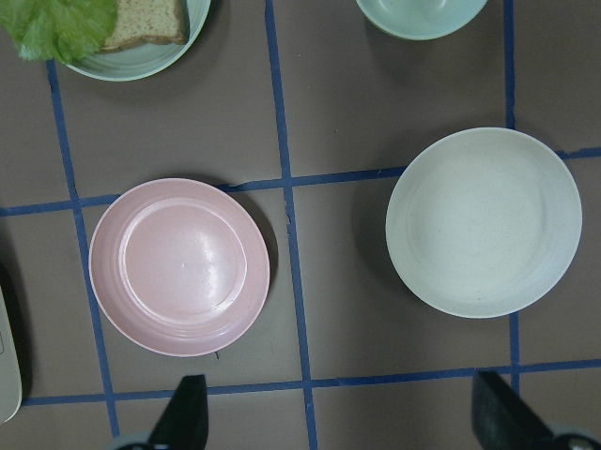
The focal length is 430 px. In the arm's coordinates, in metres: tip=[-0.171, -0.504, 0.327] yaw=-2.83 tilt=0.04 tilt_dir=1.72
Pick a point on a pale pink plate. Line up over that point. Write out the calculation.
Pale pink plate: pixel (180, 262)
Going straight down, the gripper lands at: (316, 233)
Gap right in the picture ~ -0.159 m
Gap up in the picture ~ -0.033 m
Picture right, in the arm's axes = (cos(yaw), sin(yaw)) = (cos(-2.83), sin(-2.83)) = (-0.952, -0.307)
Picture up, in the arm's axes = (-sin(yaw), cos(yaw)) = (0.307, -0.952)
Move = gap right * picture right + gap up * picture up = -0.159 * (-0.952, -0.307) + (-0.033) * (0.307, -0.952) = (0.141, 0.080) m
New position = tip + move = (-0.171, -0.504) + (0.141, 0.080) = (-0.030, -0.424) m
Length of the move = sqrt(0.141**2 + 0.080**2) = 0.162 m
Lined up before moving (within 0.02 m)? 0.162 >= 0.02, so no
